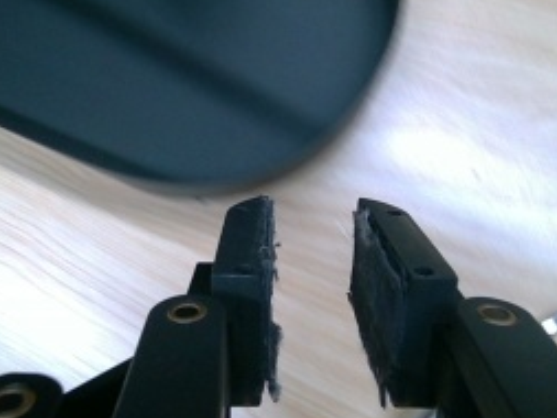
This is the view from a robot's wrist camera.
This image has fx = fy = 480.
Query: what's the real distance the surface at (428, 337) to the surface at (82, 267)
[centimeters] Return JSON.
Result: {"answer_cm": 15.3}
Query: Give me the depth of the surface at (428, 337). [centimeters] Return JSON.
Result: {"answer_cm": 7.7}
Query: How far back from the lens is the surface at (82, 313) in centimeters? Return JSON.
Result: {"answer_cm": 18.7}
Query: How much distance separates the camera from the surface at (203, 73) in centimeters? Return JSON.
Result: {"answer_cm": 19.9}
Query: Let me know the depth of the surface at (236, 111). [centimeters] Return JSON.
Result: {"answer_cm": 19.7}
